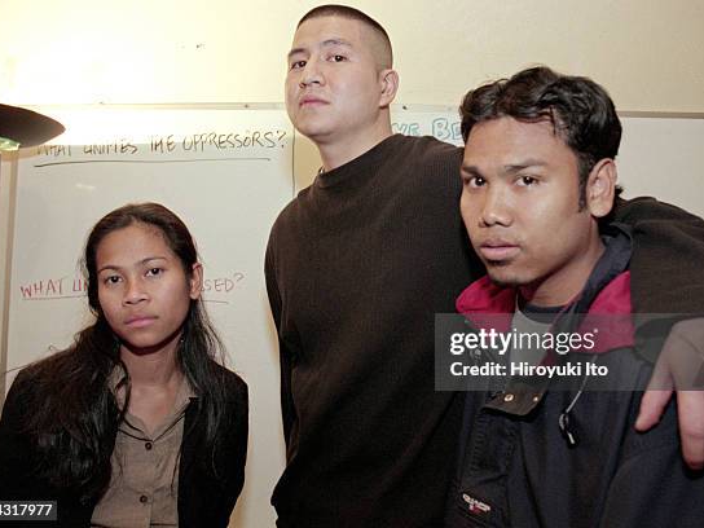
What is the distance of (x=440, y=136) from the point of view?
1.95 meters

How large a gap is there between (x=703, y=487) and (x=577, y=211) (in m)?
0.39

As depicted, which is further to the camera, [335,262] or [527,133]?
[335,262]

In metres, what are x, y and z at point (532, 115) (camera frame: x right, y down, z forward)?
(0.26, -0.22, 0.91)

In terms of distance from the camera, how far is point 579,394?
0.83 meters

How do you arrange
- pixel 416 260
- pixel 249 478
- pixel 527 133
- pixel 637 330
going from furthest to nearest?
pixel 249 478, pixel 416 260, pixel 527 133, pixel 637 330

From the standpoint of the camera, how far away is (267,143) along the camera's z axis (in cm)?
198

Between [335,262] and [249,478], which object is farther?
[249,478]

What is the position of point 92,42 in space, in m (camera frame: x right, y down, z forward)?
(-0.86, -0.74, 2.11)

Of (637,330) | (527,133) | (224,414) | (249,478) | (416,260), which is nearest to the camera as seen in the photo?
(637,330)

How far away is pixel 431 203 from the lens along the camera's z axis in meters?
1.21

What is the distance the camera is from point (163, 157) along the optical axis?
1996 millimetres

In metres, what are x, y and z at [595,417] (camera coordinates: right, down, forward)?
(0.31, 0.20, 0.80)

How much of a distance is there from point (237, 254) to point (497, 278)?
120 centimetres

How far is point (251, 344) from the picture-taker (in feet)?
6.39

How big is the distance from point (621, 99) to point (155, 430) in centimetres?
168

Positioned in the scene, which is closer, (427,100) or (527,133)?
(527,133)

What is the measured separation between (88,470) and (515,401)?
845 mm

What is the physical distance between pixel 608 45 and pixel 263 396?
1553 mm

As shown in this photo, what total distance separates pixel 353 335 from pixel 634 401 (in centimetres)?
53

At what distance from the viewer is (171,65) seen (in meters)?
2.08

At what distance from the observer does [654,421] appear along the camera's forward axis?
707 mm

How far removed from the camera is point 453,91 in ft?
6.62
